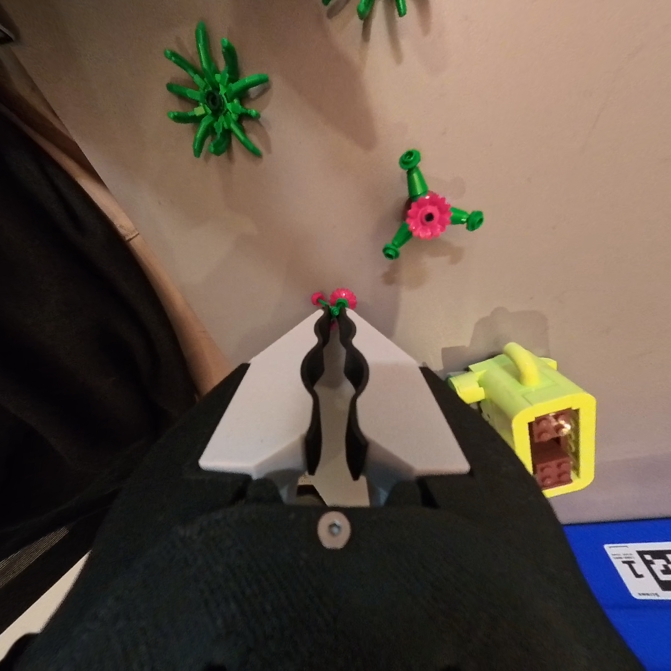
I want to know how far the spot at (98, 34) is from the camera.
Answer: 0.120 m.
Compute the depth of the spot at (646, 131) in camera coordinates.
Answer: 0.106 m.
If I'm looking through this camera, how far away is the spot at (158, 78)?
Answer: 0.124 m.
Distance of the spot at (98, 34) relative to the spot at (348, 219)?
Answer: 0.130 m.
